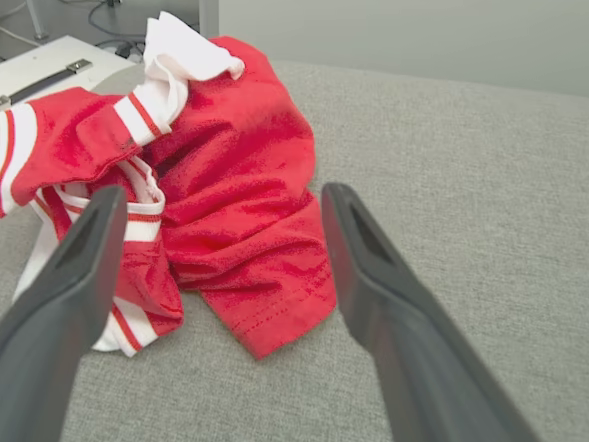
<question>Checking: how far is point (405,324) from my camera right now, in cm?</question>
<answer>Approx. 8.0 cm</answer>
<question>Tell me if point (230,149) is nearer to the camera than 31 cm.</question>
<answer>Yep</answer>
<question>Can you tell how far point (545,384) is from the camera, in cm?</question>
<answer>Approx. 21.7 cm</answer>
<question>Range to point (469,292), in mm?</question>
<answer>Approx. 243 mm</answer>
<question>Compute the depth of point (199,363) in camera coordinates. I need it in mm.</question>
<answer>Approx. 207 mm</answer>
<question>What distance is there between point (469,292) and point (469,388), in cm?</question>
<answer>Approx. 18.0 cm</answer>
